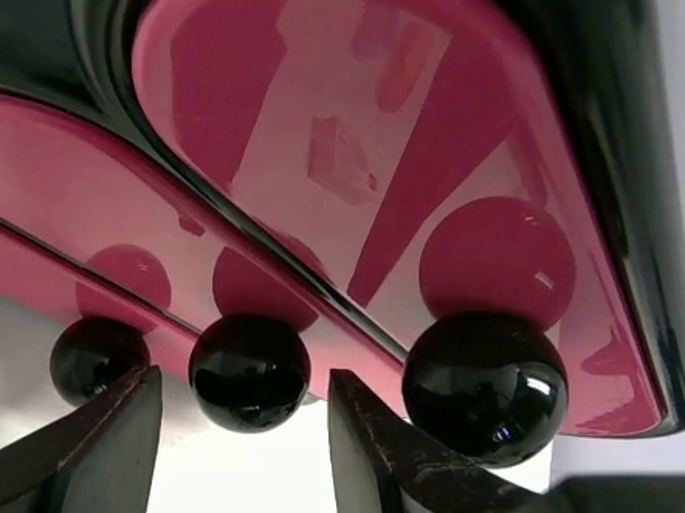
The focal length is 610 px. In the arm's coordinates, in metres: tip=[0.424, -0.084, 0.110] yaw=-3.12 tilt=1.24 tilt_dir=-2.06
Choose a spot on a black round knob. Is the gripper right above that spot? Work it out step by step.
Black round knob: pixel (484, 375)
Where the gripper would land: (242, 381)
Error right in the image ≈ -0.005 m (measured parallel to the ground, though from here the point appears right of the landing spot)
Error up in the image ≈ 0.002 m
Image right, in the arm's axes = (cos(yaw), sin(yaw)) = (cos(-3.12), sin(-3.12)) = (-1.000, -0.022)
Image up, in the arm's axes = (-sin(yaw), cos(yaw)) = (0.022, -1.000)
Move = error right × image right + error up × image up = -0.005 × (-1.000, -0.022) + 0.002 × (0.022, -1.000) = (0.005, -0.002) m
Target = tip + move = (0.424, -0.084) + (0.005, -0.002) = (0.429, -0.086) m
Length of the move = √(0.005² + (-0.002)²) = 0.005 m
Lined up (within 0.02 m)? 0.005 < 0.02, so yes
